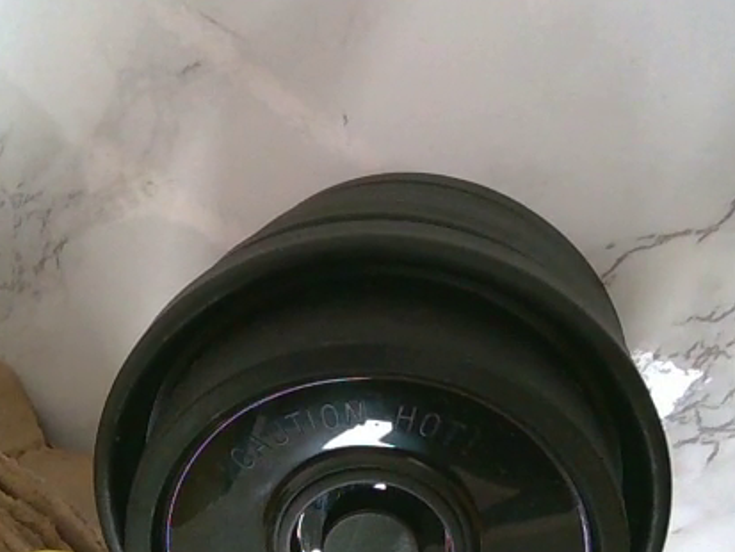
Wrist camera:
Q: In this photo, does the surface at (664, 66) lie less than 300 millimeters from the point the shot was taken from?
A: Yes.
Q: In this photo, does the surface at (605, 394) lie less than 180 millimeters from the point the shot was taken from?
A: Yes.
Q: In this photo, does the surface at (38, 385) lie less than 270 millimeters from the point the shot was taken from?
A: Yes.
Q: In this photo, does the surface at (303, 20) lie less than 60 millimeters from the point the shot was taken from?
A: No.
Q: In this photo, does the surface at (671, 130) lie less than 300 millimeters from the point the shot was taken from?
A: Yes.
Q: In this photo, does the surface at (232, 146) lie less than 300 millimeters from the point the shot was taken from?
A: Yes.
